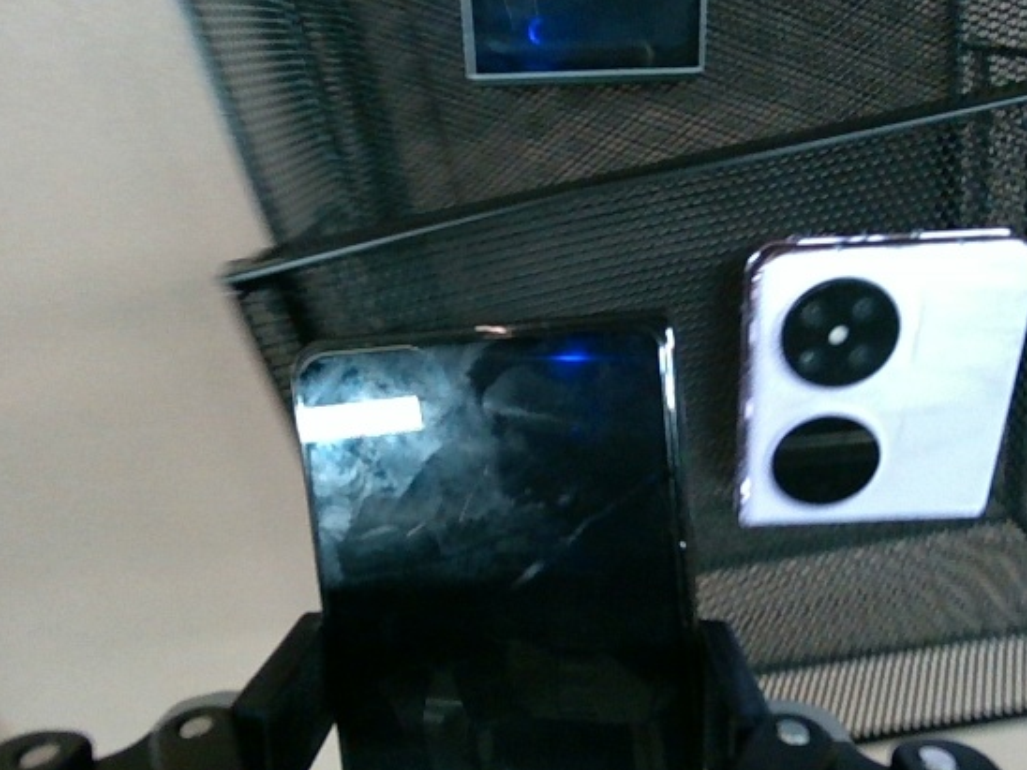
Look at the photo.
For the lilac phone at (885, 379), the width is 7.7 cm.
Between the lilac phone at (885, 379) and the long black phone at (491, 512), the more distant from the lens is the lilac phone.
